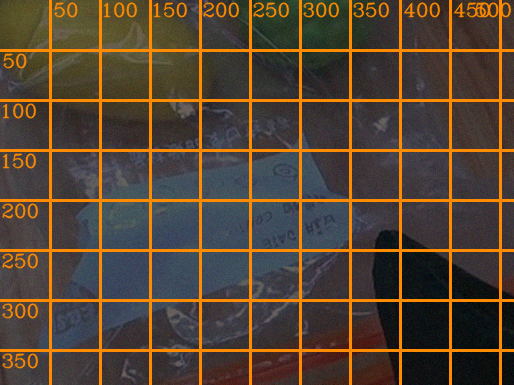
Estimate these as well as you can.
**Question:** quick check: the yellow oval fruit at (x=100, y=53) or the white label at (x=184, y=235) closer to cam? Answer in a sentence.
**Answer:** Comparing the yellow oval fruit at (x=100, y=53) and the white label at (x=184, y=235), the smaller distance from the camera belongs to the white label.

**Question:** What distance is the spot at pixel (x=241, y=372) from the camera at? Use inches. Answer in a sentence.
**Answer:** The estimated depth of the spot at pixel (x=241, y=372) from the camera is 9.5 inches.

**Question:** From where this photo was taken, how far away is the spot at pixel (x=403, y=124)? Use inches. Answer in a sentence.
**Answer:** Relative to the camera, the spot at pixel (x=403, y=124) sits at a depth of 14.6 inches.

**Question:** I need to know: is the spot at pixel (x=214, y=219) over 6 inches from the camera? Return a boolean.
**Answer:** True

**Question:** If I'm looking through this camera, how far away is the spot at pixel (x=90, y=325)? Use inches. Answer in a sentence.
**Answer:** The camera depth at the spot at pixel (x=90, y=325) is 9.9 inches.

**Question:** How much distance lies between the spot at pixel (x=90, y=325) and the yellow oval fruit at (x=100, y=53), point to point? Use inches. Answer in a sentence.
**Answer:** The real-world distance between the spot at pixel (x=90, y=325) and the yellow oval fruit at (x=100, y=53) is approximately 5.0 inches.

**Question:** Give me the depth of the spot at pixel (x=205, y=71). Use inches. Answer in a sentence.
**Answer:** From the viewpoint of this photo, the spot at pixel (x=205, y=71) is 13.0 inches away.

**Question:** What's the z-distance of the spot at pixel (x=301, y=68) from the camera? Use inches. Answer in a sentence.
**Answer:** The spot at pixel (x=301, y=68) is at a depth of 13.7 inches.

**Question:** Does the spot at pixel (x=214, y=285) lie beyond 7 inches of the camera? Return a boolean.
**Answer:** True

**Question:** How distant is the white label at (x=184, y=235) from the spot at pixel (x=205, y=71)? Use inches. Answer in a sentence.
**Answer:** Taking depth into account, the spot at pixel (x=205, y=71) and the white label at (x=184, y=235) are 4.5 inches apart.

